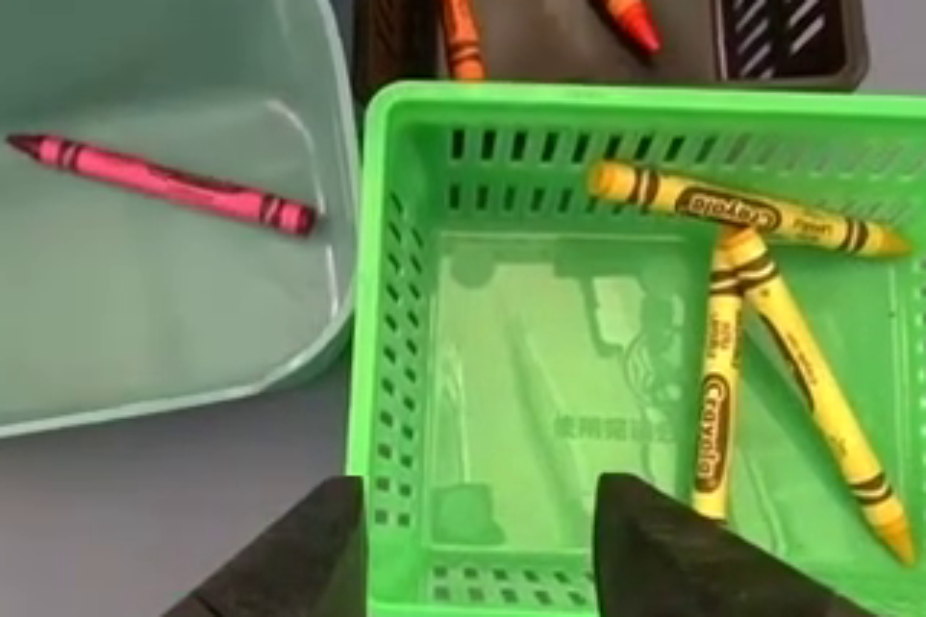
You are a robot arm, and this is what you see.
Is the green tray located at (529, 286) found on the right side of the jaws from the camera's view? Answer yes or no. Yes.
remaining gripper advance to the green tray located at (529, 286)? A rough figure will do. 6 in.
